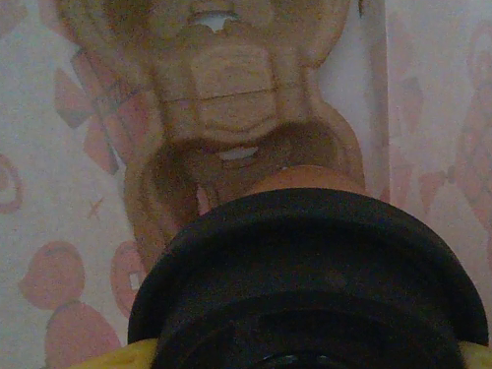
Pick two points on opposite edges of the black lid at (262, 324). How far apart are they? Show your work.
True size ~ 8.2 cm
Opposite edges: (129, 324), (486, 324)
Apparent size = 486 - 129 = 357 px
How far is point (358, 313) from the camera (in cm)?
6.6
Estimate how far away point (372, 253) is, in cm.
7.6
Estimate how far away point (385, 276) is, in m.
0.07
